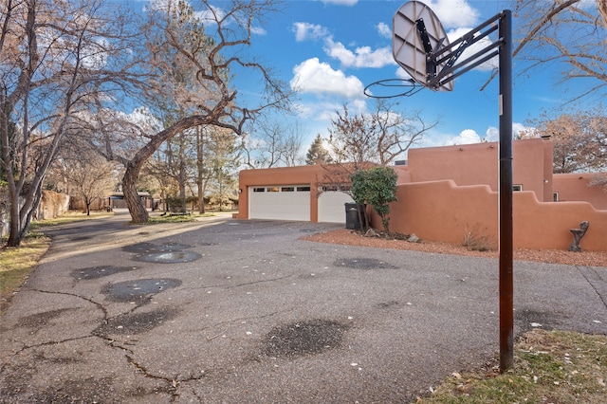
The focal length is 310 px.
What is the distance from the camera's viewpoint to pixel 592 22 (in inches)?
268

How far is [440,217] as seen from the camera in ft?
32.2

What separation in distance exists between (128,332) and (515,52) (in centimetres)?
846

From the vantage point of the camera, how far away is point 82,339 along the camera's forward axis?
309 cm

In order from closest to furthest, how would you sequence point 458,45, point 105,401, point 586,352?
point 105,401 → point 586,352 → point 458,45

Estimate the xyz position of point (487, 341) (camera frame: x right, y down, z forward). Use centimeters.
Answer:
(175, 133, 300)

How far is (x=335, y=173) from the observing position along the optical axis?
14.1 metres

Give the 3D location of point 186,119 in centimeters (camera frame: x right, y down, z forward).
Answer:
(-582, -412, 1562)

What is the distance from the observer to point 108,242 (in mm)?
9953

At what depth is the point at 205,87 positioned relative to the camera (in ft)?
48.4

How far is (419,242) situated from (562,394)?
7.78 meters

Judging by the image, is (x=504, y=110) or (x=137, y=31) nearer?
(x=504, y=110)

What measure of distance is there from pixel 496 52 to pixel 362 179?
316 inches

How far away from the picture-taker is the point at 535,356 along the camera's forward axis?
8.66 feet

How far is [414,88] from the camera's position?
424 centimetres

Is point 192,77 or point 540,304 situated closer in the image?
point 540,304

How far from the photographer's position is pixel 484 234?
347 inches

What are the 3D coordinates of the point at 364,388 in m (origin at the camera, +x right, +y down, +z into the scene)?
(0.44, 1.35, 2.29)

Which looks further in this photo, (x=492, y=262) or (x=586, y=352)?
(x=492, y=262)

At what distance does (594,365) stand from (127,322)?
4.38m

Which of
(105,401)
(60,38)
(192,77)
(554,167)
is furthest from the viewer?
(554,167)

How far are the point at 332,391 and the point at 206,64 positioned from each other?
16.1 metres

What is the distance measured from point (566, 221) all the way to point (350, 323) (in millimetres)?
7610
